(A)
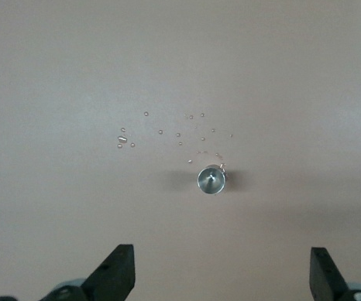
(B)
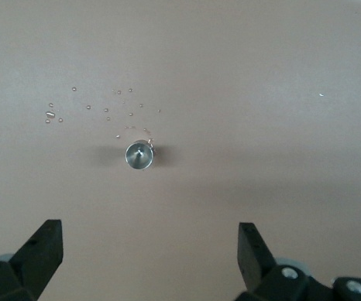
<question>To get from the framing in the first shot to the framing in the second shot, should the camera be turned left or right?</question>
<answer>right</answer>
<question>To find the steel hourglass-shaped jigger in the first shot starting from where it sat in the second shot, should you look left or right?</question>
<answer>right</answer>
